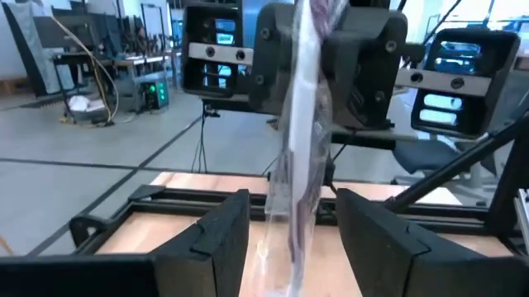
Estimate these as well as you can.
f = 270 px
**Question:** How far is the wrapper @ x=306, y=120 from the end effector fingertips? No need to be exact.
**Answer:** About 3 centimetres

